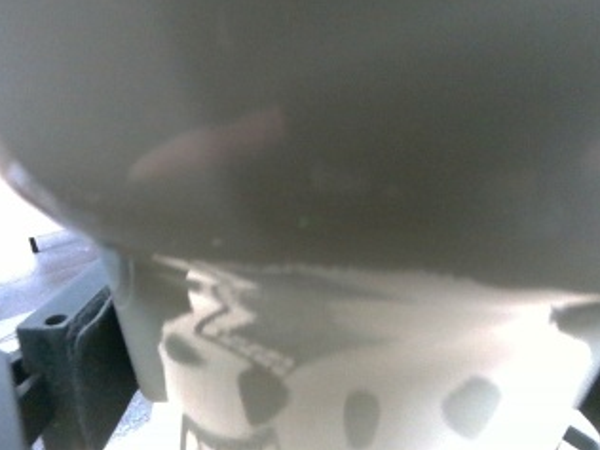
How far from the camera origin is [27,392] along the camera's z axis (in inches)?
2.44

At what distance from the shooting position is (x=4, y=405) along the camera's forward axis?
0.06 metres

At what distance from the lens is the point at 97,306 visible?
0.07 m

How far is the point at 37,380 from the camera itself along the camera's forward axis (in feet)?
0.21

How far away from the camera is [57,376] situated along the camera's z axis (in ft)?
0.21

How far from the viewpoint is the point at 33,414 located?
6.3 centimetres

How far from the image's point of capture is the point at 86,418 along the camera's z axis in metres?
0.07

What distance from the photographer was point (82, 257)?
1717 millimetres
